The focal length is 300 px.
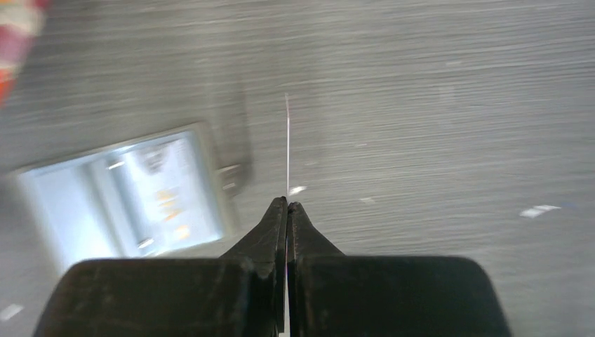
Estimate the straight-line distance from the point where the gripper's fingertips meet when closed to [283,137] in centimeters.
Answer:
11.7

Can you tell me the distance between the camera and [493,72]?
0.849 ft

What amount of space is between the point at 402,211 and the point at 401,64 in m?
0.129

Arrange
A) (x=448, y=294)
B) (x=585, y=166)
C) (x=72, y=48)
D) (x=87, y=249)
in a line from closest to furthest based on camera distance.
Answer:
(x=448, y=294)
(x=72, y=48)
(x=87, y=249)
(x=585, y=166)

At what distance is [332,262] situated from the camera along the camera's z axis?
1.35 inches

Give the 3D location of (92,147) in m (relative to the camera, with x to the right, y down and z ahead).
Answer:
(-0.165, -0.020, 0.246)

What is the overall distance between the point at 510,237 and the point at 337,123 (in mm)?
205

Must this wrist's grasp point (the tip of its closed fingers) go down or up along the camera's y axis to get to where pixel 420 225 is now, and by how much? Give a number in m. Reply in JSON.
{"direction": "down", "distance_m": 0.032}

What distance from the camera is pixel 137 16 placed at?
229mm

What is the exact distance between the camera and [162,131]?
24.7 cm

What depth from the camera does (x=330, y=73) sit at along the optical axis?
0.816ft

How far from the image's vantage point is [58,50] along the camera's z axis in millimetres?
230

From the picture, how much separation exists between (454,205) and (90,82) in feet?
1.075

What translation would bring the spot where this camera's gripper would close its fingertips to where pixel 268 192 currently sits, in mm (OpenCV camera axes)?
(-19, 0, 115)

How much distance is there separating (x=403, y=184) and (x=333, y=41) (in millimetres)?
137

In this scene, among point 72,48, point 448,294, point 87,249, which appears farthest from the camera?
point 87,249

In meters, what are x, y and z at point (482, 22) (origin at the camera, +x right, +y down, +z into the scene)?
(0.157, -0.125, 0.250)

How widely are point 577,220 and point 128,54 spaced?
43.2 centimetres

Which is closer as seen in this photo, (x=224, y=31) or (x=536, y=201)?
(x=224, y=31)

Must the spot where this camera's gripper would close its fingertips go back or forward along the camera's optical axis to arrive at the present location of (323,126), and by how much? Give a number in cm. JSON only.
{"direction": "forward", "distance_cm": 10.7}

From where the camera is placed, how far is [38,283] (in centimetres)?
26.5

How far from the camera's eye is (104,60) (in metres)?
0.234

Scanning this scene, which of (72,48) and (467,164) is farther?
(467,164)

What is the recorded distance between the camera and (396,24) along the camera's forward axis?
0.805ft

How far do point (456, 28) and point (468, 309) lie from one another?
282 millimetres

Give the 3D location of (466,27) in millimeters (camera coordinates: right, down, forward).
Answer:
(144, -120, 250)

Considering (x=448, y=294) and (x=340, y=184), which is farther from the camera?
(x=340, y=184)
